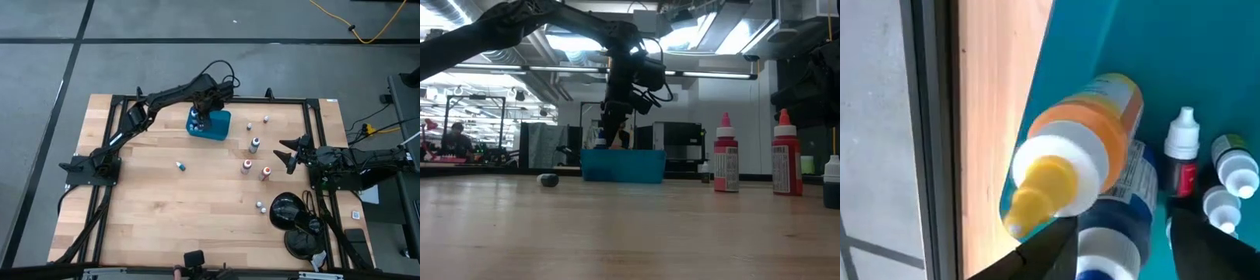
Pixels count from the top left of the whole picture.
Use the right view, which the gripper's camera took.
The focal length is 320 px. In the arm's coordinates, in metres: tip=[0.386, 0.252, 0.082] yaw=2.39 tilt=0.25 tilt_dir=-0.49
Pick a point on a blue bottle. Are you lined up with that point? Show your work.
Blue bottle: pixel (1110, 250)
Where the gripper would land: (1135, 202)
Gap right in the picture: about -0.004 m
Gap up in the picture: about -0.005 m
Picture right, in the arm's axes = (cos(yaw), sin(yaw)) = (cos(2.39), sin(2.39)) = (-0.731, 0.683)
Picture up, in the arm's axes = (-sin(yaw), cos(yaw)) = (-0.683, -0.731)
Move = gap right * picture right + gap up * picture up = -0.004 * (-0.731, 0.683) + (-0.005) * (-0.683, -0.731) = (0.006, 0.001) m
Goal = tip + move = (0.386, 0.252) + (0.006, 0.001) = (0.392, 0.253) m
Length of the move = sqrt(0.006^2 + 0.001^2) = 0.006 m
Lined up (within 0.02 m)? 0.006 < 0.02, so yes
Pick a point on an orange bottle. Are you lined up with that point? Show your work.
Orange bottle: pixel (1082, 151)
Where the gripper would land: (1135, 202)
Gap right in the picture: about -0.012 m
Gap up in the picture: about 0.030 m
Picture right, in the arm's axes = (cos(yaw), sin(yaw)) = (cos(2.39), sin(2.39)) = (-0.731, 0.683)
Picture up, in the arm's axes = (-sin(yaw), cos(yaw)) = (-0.683, -0.731)
Move = gap right * picture right + gap up * picture up = -0.012 * (-0.731, 0.683) + 0.030 * (-0.683, -0.731) = (-0.012, -0.030) m
Goal = tip + move = (0.386, 0.252) + (-0.012, -0.030) = (0.374, 0.222) m
Length of the move = sqrt((-0.012)^2 + (-0.030)^2) = 0.032 m
Lined up (within 0.02 m)? 0.032 >= 0.02, so no
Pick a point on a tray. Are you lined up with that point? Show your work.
Tray: pixel (1255, 69)
Where the gripper would land: (1135, 202)
Gap right in the picture: about 0.048 m
Gap up in the picture: about 0.044 m
Picture right, in the arm's axes = (cos(yaw), sin(yaw)) = (cos(2.39), sin(2.39)) = (-0.731, 0.683)
Picture up, in the arm's axes = (-sin(yaw), cos(yaw)) = (-0.683, -0.731)
Move = gap right * picture right + gap up * picture up = 0.048 * (-0.731, 0.683) + 0.044 * (-0.683, -0.731) = (-0.065, 0.001) m
Goal = tip + move = (0.386, 0.252) + (-0.065, 0.001) = (0.321, 0.253) m
Length of the move = sqrt((-0.065)^2 + 0.001^2) = 0.065 m
Lined up (within 0.02 m)? 0.065 >= 0.02, so no
